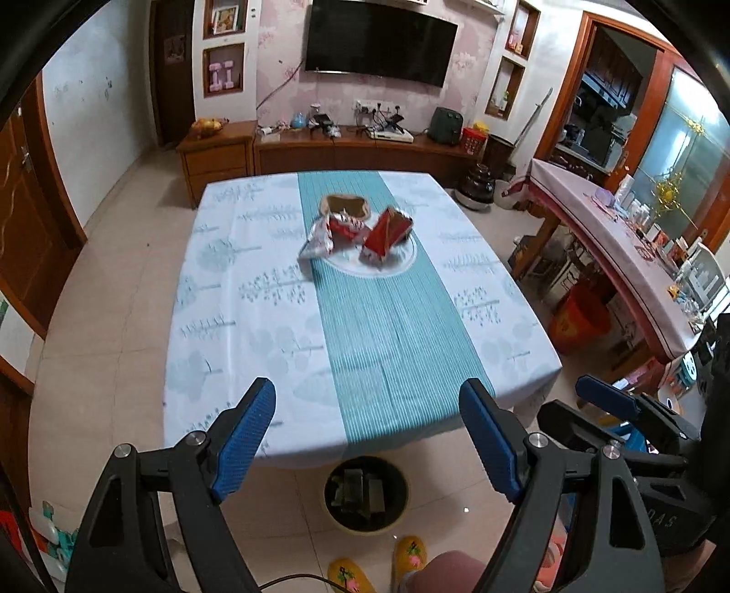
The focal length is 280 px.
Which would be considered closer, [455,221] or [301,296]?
[301,296]

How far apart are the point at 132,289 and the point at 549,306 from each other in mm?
2401

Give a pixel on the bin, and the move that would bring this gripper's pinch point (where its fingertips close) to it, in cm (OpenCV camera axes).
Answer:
(366, 495), offset (1.0, 53.7, 59.2)

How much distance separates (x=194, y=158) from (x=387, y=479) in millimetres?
1882

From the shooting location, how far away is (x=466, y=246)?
57.7cm

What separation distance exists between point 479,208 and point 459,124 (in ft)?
2.336

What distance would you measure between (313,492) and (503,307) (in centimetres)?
79.7

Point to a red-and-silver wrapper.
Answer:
[329, 235]

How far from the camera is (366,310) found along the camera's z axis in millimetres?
434

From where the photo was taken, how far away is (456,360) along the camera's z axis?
40.2 cm

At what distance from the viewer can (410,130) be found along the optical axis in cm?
200.2

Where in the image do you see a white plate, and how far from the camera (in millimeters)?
[402, 262], 511 millimeters

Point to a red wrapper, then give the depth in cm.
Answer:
(386, 231), 46.0 cm

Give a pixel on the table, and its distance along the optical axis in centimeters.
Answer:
(215, 319), 38.3 centimeters

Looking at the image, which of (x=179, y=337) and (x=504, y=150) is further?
(x=504, y=150)

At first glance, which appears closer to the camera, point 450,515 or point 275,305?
point 275,305

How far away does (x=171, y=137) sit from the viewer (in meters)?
2.321

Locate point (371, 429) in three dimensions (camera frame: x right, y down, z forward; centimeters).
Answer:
(0.9, 14.9, 32.4)

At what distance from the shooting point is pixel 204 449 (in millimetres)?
70

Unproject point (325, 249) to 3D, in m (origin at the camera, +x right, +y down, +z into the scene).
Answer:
(-0.060, -0.093, 0.430)

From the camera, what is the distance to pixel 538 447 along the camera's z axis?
6.8 cm

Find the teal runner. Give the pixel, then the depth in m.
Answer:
(379, 329), 0.416 m

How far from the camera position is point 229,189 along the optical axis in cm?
59.8
